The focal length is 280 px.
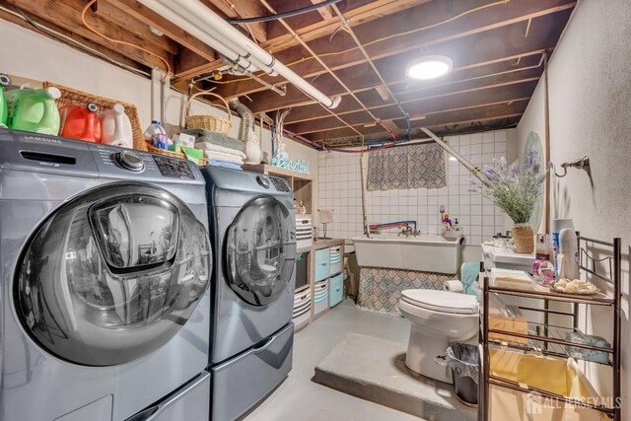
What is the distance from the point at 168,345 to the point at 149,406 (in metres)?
0.21

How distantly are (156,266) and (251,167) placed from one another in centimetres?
162

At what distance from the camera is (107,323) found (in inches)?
33.7

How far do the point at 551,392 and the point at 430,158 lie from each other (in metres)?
2.75

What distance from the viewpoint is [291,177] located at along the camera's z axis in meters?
2.83

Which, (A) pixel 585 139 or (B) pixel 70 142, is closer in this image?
(B) pixel 70 142

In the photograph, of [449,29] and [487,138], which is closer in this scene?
[449,29]

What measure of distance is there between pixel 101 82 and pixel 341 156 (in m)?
2.83

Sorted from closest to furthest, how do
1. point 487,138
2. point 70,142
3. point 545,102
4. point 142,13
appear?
point 70,142, point 142,13, point 545,102, point 487,138

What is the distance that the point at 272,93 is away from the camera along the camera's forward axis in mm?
2646

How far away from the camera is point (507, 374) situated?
1.20 metres

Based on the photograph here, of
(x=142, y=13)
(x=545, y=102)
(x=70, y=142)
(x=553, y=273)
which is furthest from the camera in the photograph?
(x=545, y=102)

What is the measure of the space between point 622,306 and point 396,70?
1.86 m

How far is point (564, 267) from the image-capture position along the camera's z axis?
1.15 meters

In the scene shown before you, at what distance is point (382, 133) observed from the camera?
377 centimetres

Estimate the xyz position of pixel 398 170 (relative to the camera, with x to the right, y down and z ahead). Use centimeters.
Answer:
(108, -52, 362)

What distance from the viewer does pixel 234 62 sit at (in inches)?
69.6

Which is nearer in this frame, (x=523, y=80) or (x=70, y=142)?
(x=70, y=142)

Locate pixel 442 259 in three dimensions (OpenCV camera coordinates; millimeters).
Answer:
(1353, 526, 2990)

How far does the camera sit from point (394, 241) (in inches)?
126

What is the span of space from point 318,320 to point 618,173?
8.60 feet

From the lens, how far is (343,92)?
7.76 feet

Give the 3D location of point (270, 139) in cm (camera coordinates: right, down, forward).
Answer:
(-51, -81, 319)
